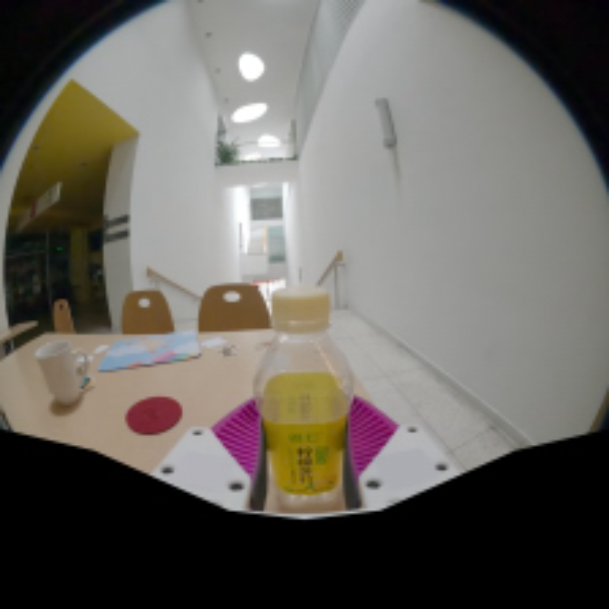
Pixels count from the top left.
(1) Looking at this photo, what's the depth of the surface at (x=403, y=314)?
A. 1.10 m
B. 1.61 m
C. 2.34 m
D. 3.41 m
Solution: C.
(2) Can you tell me which is farther away, the surface at (x=112, y=251) or the surface at (x=406, y=281)?
A. the surface at (x=406, y=281)
B. the surface at (x=112, y=251)
Solution: B.
(3) What's the range from the camera to the surface at (x=308, y=178)?
A. 6.96 m
B. 3.54 m
C. 9.75 m
D. 4.97 m
Solution: D.
